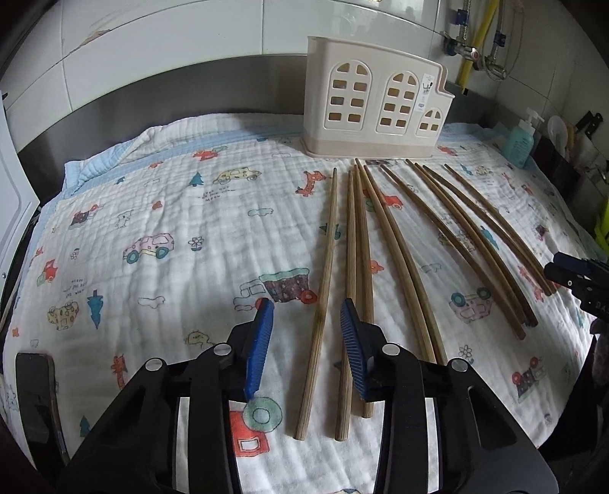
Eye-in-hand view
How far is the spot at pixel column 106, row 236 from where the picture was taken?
Approximately 16.7 centimetres.
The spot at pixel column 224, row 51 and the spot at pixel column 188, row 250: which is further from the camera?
The spot at pixel column 224, row 51.
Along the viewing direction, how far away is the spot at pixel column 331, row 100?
Approximately 21.2 centimetres.
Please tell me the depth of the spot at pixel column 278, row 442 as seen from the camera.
Approximately 9.0 centimetres.
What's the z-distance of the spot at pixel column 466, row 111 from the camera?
Approximately 41.1 centimetres.
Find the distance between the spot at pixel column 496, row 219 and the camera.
Approximately 22.5 centimetres.
